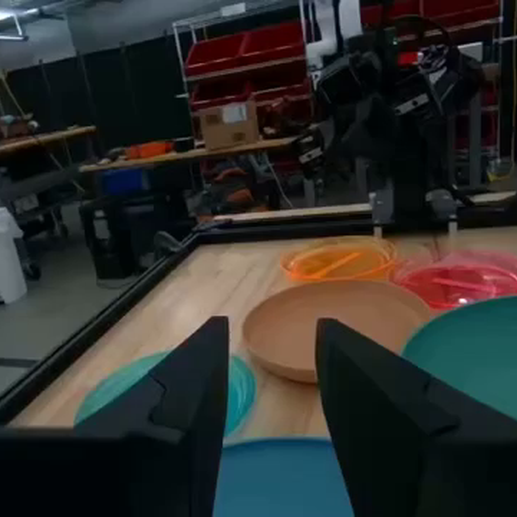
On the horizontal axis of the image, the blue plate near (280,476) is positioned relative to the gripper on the right.
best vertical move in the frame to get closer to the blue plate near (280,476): down
